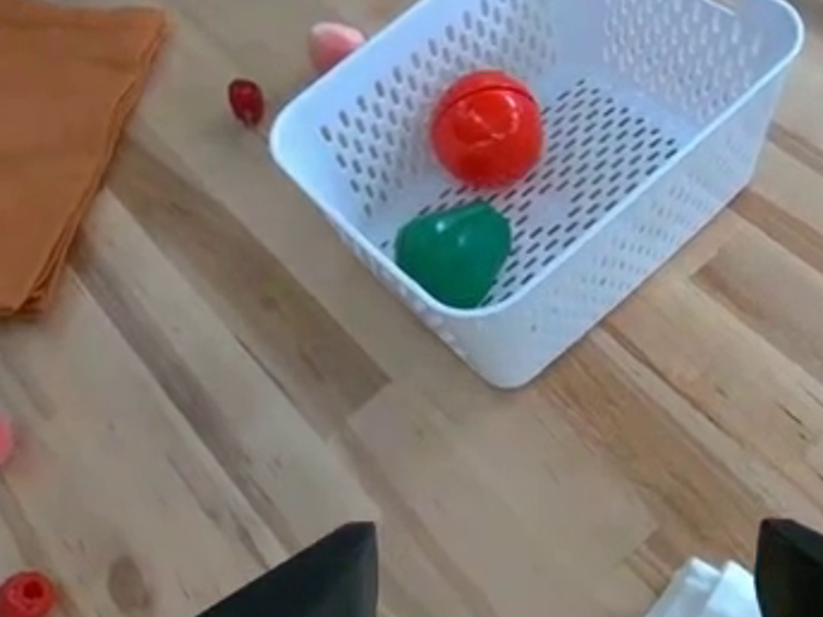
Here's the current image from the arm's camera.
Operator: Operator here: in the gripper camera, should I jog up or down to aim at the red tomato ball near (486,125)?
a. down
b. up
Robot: b. up
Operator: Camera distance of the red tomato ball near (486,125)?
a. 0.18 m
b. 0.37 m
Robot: b. 0.37 m
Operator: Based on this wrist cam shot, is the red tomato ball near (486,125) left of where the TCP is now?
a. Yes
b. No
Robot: a. Yes
